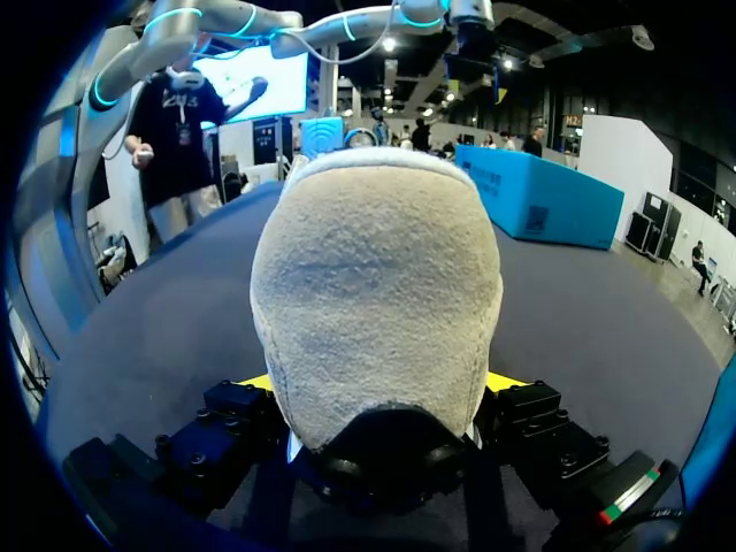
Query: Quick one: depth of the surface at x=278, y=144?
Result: Its depth is about 337.6 centimeters.
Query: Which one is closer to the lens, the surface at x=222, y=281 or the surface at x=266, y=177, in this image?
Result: I'd say the surface at x=222, y=281.
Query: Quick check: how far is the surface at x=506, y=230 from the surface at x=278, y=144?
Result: Roughly 427.6 centimeters.
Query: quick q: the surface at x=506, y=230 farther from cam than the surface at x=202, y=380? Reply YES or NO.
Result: YES
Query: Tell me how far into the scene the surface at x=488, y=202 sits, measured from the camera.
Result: 42.9 centimeters.
